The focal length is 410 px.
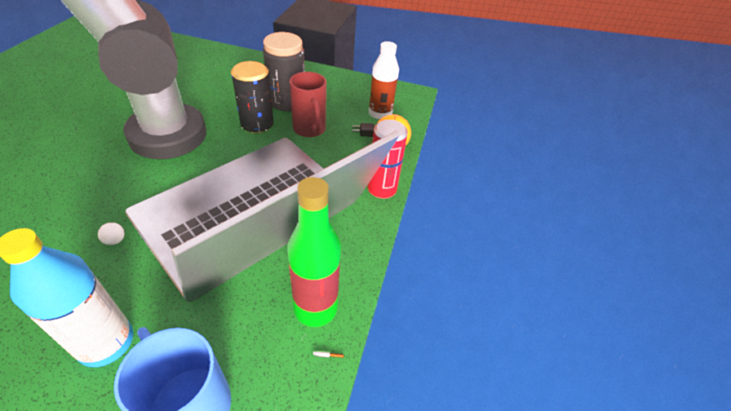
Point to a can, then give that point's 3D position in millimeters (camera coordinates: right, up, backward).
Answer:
(253,96), at (-205, 199, -744)

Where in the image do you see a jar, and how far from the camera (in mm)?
[282,66], 784 mm

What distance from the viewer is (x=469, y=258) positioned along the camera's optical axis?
1.533 m

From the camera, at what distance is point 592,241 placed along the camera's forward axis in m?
1.638

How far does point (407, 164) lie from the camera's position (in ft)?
2.560

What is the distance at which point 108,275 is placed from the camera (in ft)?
1.866

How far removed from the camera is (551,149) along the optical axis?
2035mm

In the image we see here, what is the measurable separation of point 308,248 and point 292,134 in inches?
17.20

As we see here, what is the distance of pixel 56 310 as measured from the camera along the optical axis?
392 mm

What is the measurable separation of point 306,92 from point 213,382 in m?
0.511

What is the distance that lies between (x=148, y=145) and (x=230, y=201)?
0.632ft

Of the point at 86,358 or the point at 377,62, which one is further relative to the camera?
the point at 377,62

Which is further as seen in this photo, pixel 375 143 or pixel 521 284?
pixel 521 284

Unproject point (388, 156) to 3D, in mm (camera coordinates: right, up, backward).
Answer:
(36, 77, -637)

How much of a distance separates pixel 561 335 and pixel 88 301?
4.455 ft

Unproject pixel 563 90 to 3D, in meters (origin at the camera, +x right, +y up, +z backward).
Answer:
(1.190, 0.690, -2.444)

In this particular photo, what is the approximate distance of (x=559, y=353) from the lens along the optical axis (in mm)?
1301

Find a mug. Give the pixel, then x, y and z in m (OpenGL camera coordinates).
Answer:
(308, 103), at (-0.106, 0.189, -0.756)

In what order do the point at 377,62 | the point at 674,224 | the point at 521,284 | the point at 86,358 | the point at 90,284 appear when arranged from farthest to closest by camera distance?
the point at 674,224
the point at 521,284
the point at 377,62
the point at 86,358
the point at 90,284

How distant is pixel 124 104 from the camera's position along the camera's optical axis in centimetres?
83.8
